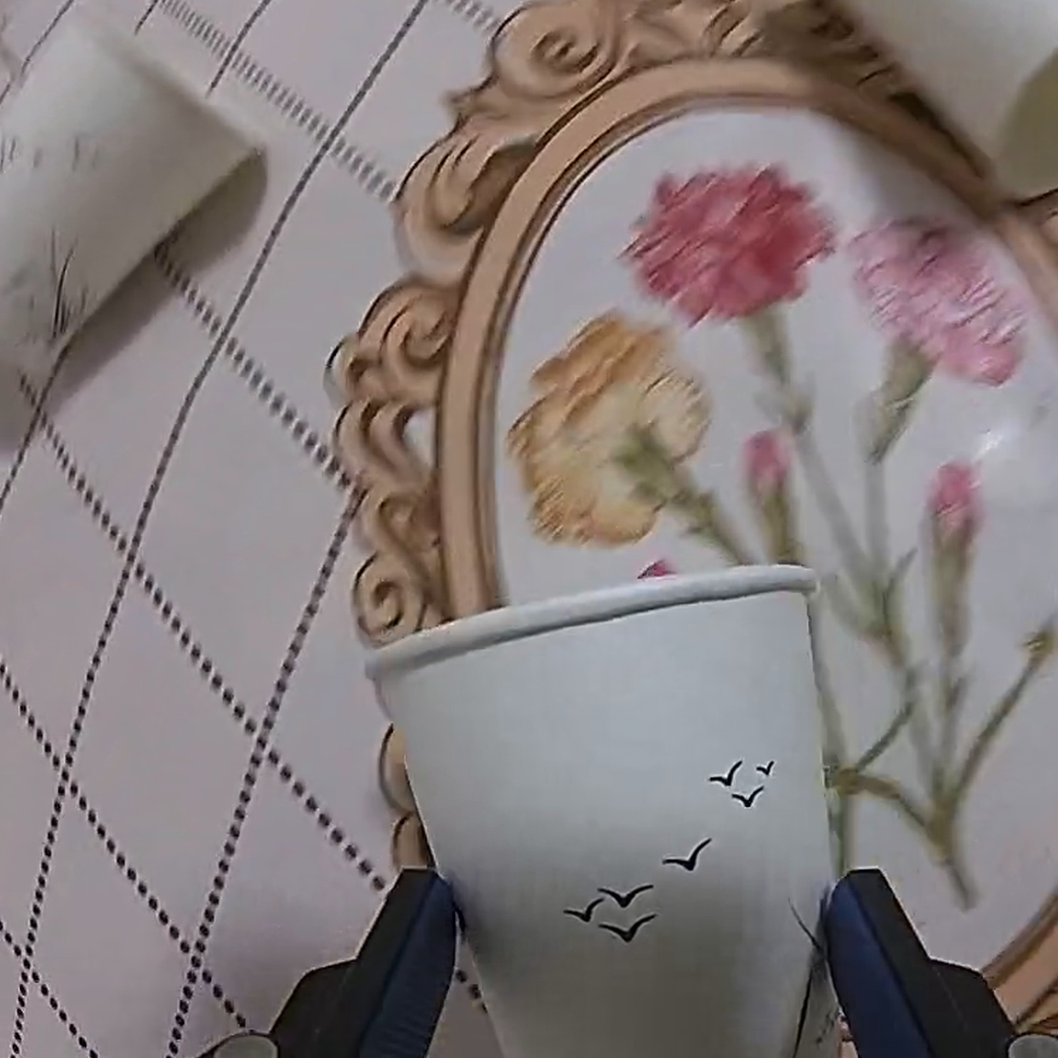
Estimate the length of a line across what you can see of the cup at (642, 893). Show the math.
Real span ≈ 5.0 cm
Opposite edges: (464, 928), (831, 856)
Apparent span = sqrt((831 - 464)^2 + (928 - 856)^2) = 374 px
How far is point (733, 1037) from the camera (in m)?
0.107
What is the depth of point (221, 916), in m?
0.198
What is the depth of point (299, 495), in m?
0.198
